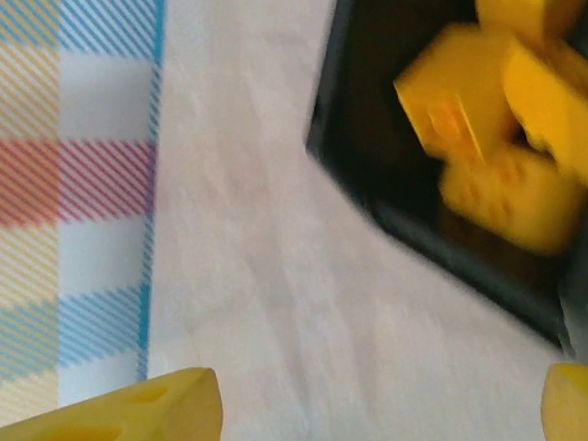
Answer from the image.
1. How much should the hand move in the plane normal to the approach direction to point right at the black bin near x=353, y=83, in mm?
left by 9, up by 29
2. What distance along the pointing axis separates the jaws from the black bin near x=353, y=83, in mm?
117
